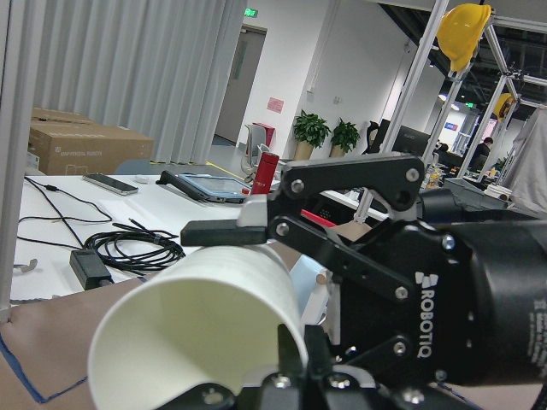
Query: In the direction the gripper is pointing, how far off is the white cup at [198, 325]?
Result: 3.6cm forward.
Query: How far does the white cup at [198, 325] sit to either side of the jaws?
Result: Roughly 5.1cm to the left for the white cup at [198, 325].
